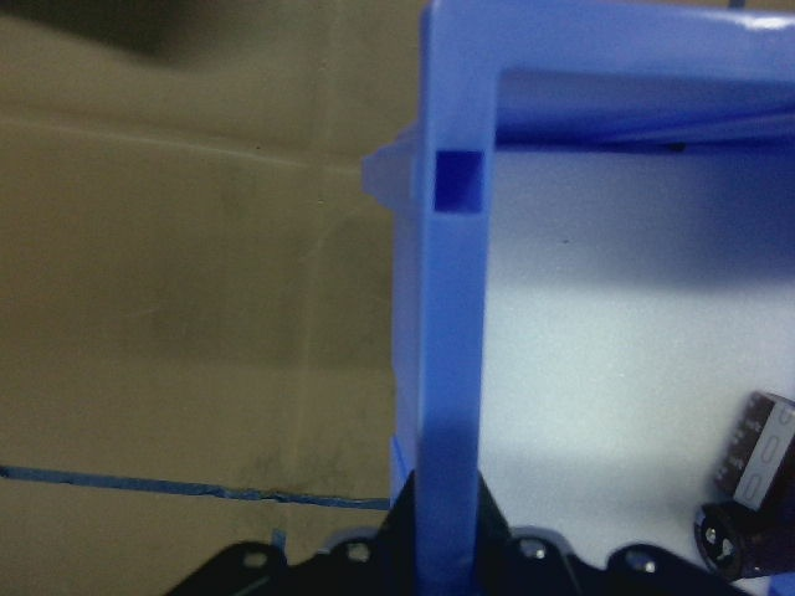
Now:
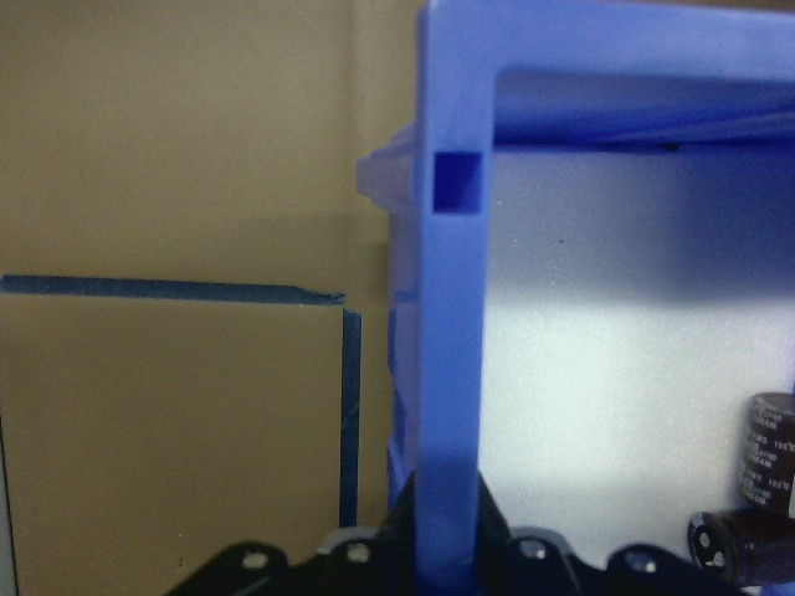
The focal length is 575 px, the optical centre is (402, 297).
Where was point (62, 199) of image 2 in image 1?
out of view
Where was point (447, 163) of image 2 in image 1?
moved
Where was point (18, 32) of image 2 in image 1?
out of view
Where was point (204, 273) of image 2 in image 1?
out of view
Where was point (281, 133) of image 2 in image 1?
out of view
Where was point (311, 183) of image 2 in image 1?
out of view
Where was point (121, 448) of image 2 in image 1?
out of view
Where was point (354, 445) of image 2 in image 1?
out of view
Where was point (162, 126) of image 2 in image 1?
out of view
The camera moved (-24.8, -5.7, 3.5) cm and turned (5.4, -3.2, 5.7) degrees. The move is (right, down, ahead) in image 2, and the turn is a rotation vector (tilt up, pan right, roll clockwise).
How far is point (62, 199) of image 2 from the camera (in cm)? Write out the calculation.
Same point in image 1: out of view, so can't triangulate
Depth by eye ≈ 28.8 cm
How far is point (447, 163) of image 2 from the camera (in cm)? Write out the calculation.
Same point in image 1: it moved, so can't triangulate
Depth by eye ≈ 9.8 cm
